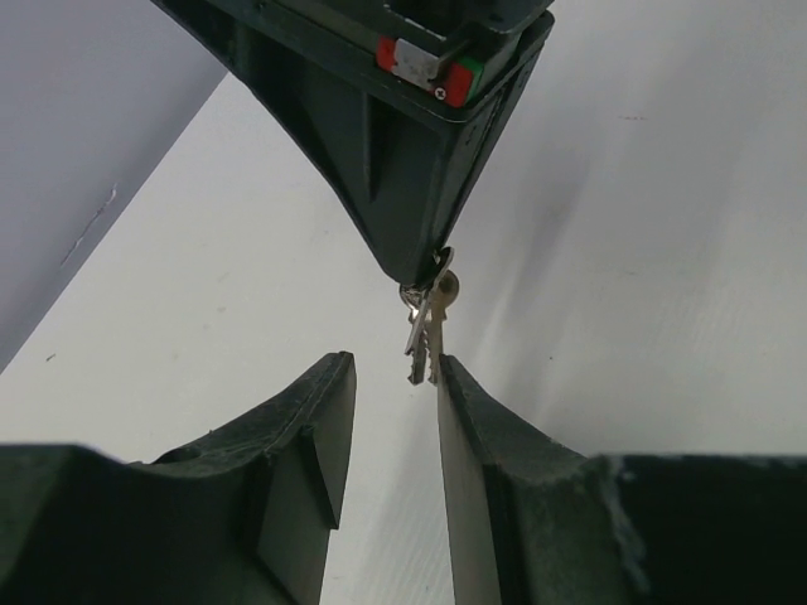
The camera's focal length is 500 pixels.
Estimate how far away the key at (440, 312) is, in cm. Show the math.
Physical span ≈ 3.2 cm
Edge pixels: (430, 361), (450, 271)
Apparent span = √((450 − 430)² + (361 − 271)²) = 92 px
Depth = focal length × physical span / apparent span = 500 × 3.2 / 92 = 17.4 cm
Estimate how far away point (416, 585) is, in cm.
19.3
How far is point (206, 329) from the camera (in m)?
0.34
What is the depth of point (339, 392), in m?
0.12
